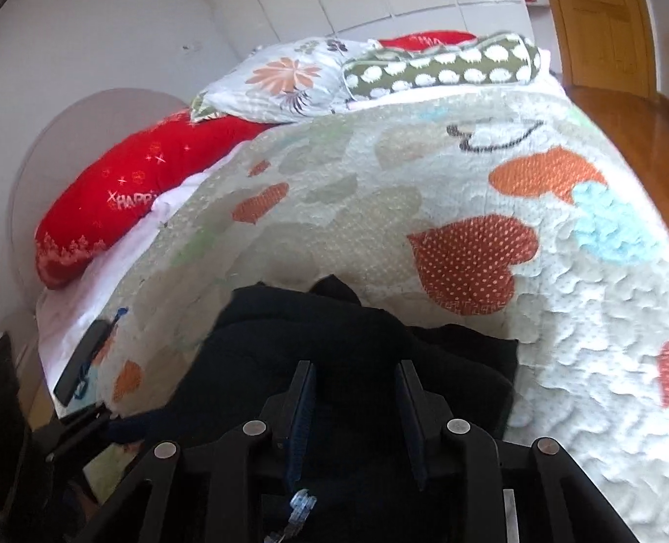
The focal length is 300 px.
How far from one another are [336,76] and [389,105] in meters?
0.270

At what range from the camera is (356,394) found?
119 millimetres

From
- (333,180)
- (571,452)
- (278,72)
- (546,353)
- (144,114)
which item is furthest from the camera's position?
(144,114)

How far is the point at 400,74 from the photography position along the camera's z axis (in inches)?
19.74

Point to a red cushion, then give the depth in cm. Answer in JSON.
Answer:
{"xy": [143, 192], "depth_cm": 69.8}

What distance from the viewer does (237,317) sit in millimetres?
182

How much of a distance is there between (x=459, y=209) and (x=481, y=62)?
42.1cm

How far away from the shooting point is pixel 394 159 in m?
0.332

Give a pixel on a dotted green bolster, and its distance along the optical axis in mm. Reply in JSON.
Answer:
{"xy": [446, 70], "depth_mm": 455}

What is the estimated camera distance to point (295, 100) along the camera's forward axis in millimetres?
612

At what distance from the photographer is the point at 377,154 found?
0.362 m

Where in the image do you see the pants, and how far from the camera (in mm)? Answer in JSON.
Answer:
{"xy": [348, 334], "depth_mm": 137}

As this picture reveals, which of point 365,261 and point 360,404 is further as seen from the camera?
point 365,261

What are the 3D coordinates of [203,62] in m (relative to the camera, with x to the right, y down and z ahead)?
(-0.966, -1.541, 1.668)

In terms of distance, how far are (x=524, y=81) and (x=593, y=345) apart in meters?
0.531

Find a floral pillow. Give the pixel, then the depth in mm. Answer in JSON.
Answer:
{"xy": [280, 79], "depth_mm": 628}

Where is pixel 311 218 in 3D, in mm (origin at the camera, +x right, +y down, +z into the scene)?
(-24, -56, 315)

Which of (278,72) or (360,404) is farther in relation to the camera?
(278,72)

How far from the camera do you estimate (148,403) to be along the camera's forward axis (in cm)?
22.3

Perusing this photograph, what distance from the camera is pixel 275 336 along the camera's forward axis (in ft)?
0.507

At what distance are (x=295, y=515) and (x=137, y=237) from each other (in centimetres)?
75.6
